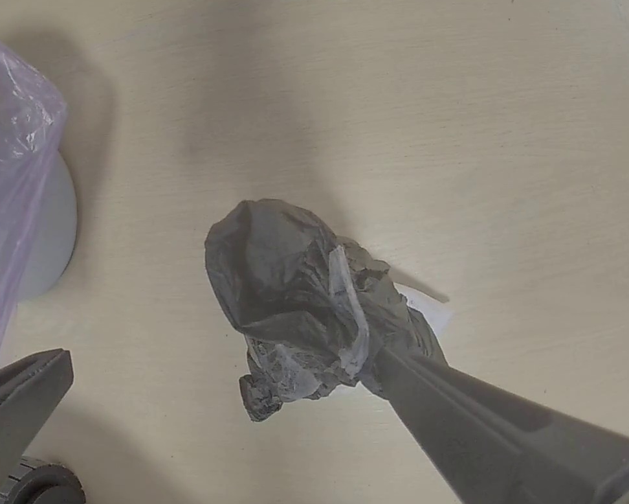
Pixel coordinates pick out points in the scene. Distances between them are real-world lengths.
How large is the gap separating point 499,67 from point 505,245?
0.460ft

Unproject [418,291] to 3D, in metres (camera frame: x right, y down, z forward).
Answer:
(0.081, 0.031, 0.270)

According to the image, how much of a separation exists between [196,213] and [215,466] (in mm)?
246

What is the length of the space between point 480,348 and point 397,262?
0.11 meters

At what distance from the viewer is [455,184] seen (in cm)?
25.8

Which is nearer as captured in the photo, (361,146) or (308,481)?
(361,146)

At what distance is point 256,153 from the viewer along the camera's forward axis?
253 millimetres

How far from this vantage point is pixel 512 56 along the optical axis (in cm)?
24.2

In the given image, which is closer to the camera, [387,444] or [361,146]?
[361,146]

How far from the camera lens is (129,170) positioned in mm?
256

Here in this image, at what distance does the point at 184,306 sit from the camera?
272 mm

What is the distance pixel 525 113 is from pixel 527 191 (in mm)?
62

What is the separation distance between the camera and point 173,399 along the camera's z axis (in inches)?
11.27

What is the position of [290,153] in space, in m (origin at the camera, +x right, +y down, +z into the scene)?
(-0.016, -0.075, 0.253)

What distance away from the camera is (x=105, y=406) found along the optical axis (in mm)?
290

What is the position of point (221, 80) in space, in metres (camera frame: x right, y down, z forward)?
(-0.071, -0.139, 0.243)

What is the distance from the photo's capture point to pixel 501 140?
0.830 feet

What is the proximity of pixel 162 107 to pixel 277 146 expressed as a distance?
4.21 inches

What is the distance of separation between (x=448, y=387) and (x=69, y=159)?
0.34 meters

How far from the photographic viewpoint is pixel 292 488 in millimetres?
302

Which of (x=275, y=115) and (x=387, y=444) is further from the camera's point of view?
(x=387, y=444)
